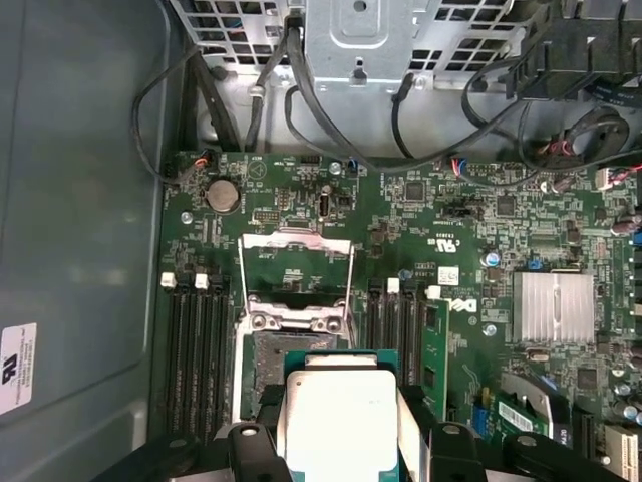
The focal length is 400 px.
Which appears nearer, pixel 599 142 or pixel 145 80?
pixel 145 80

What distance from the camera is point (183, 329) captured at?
25.1 centimetres

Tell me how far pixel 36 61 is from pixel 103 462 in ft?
0.636

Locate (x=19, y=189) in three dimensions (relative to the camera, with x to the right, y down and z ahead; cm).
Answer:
(-10.4, -1.9, 13.6)

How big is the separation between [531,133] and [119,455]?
1.052 ft

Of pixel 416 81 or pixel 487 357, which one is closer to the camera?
pixel 487 357

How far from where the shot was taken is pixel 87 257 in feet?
0.599

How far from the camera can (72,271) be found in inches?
6.77

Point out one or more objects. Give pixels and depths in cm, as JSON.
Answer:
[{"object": "cpu cover", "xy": [297, 241], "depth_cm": 24.9}]

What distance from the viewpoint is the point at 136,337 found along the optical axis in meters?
0.235

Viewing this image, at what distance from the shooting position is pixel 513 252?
25.1 cm

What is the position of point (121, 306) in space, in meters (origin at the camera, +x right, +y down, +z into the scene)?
(-0.107, 0.033, 0.216)

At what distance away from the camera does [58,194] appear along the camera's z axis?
0.159 metres

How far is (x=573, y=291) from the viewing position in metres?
0.240

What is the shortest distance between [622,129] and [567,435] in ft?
0.610

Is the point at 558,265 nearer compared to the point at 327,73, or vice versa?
the point at 327,73

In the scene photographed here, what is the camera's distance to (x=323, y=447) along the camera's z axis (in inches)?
6.05

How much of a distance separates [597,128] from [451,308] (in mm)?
156
